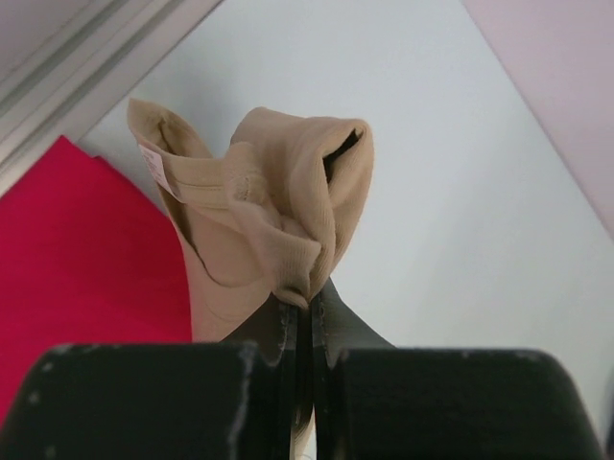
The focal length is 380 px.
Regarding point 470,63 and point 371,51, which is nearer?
point 371,51

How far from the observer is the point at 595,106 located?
479 mm

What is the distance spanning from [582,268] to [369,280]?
0.428 metres

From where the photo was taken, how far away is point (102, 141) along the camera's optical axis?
0.313m

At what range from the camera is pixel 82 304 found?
29.6cm

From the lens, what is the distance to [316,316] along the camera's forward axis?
3.73 inches

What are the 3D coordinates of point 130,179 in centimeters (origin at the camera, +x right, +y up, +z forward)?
(-15.3, 4.2, 32.3)

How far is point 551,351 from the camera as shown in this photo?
590mm

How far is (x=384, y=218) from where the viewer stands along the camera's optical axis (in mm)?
440

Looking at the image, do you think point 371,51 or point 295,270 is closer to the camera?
point 295,270

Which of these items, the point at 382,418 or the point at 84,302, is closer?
the point at 382,418

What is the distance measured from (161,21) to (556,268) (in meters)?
0.635

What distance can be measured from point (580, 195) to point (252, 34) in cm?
57.1

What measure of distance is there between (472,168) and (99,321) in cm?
46.2

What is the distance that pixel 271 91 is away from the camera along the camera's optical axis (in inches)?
14.76

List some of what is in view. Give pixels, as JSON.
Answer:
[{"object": "tan t-shirt", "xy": [274, 216]}]

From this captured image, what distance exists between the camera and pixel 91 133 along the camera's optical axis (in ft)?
1.019

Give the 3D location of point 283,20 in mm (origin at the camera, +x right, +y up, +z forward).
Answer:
(-25, 208, 376)
